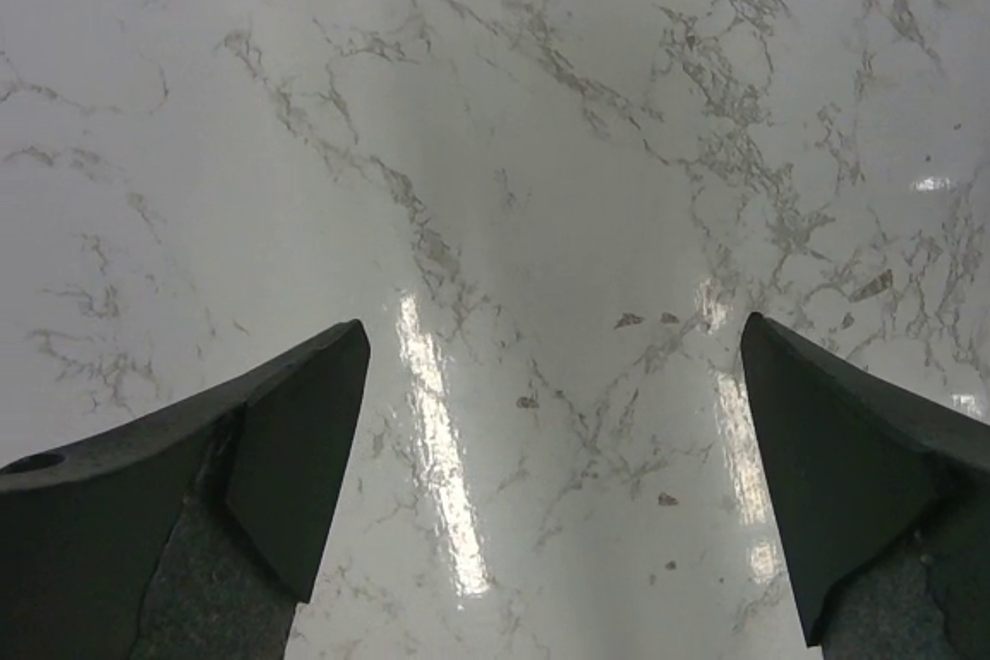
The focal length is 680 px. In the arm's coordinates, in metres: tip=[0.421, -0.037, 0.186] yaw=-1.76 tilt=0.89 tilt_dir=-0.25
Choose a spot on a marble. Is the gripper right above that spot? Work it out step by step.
Marble: at (539, 107)
Spot straight below the gripper: (528, 294)
Gap right in the image ≈ 0.005 m
Gap up in the image ≈ 0.090 m
Image right, in the arm's axes = (cos(yaw), sin(yaw)) = (cos(-1.76), sin(-1.76)) = (-0.188, -0.982)
Image up, in the arm's axes = (-sin(yaw), cos(yaw)) = (0.982, -0.188)
Move = gap right * image right + gap up * image up = 0.005 * (-0.188, -0.982) + 0.090 * (0.982, -0.188) = (0.087, -0.022) m
New position = tip + move = (0.421, -0.037) + (0.087, -0.022) = (0.508, -0.059) m
Length of the move = sqrt(0.087^2 + (-0.022)^2) = 0.090 m
Lined up (within 0.02 m)? 0.090 >= 0.02, so no
